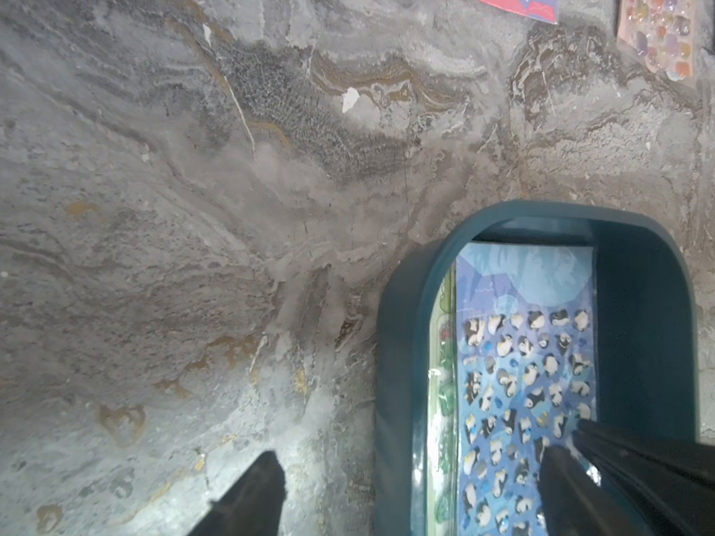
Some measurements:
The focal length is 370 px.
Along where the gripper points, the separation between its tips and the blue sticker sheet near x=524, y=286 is 10.6 cm.
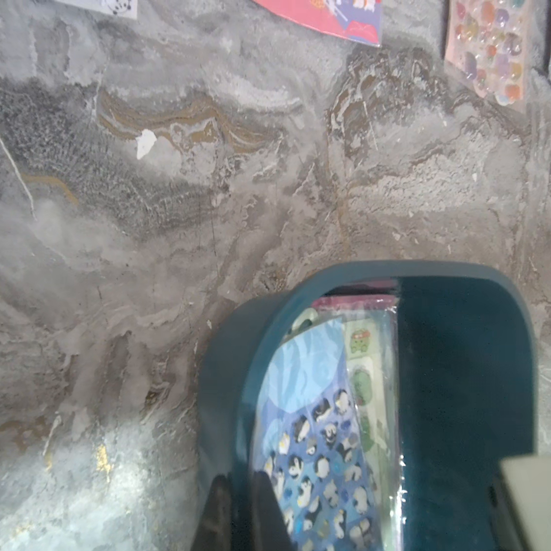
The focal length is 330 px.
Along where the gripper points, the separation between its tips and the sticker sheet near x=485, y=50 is 22.5 cm.
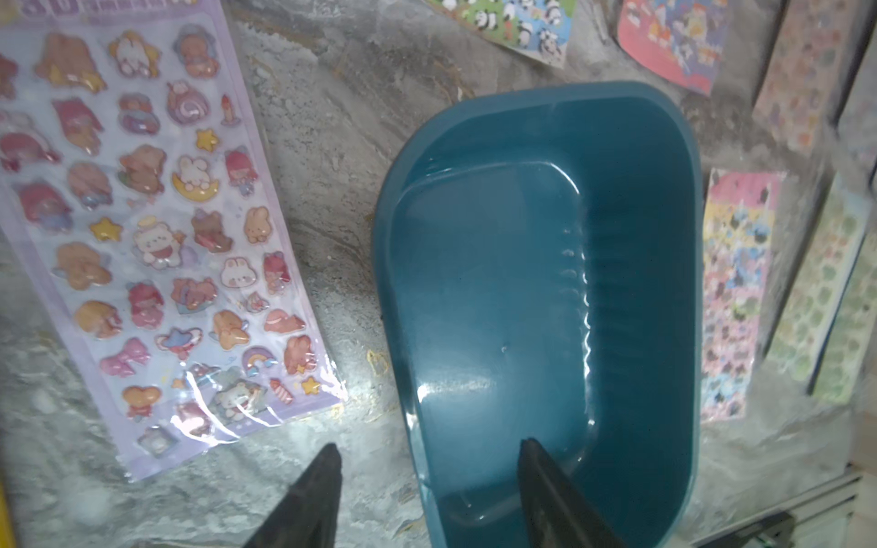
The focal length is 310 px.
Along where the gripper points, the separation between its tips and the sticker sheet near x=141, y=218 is 6.4 cm.
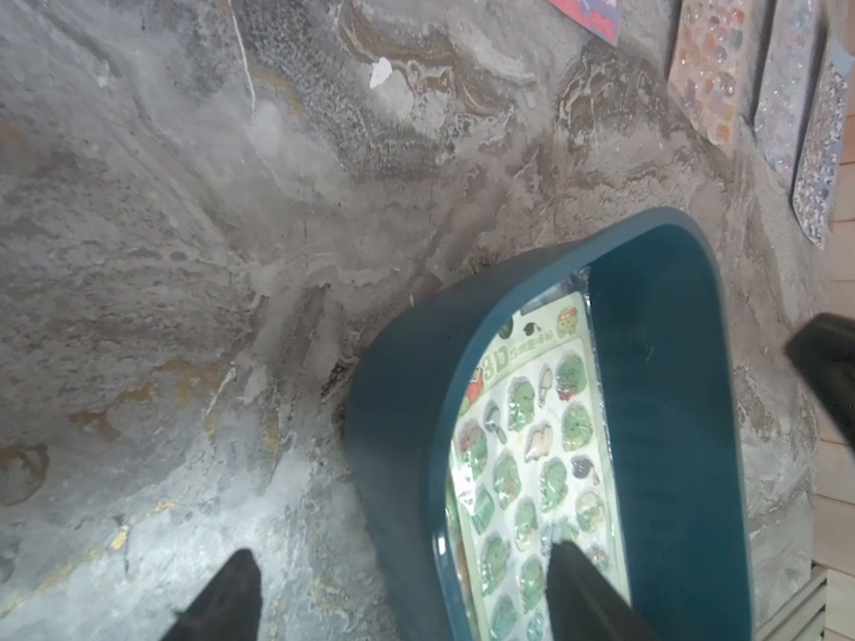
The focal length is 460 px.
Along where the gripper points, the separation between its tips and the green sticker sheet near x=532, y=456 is 7.4 cm.
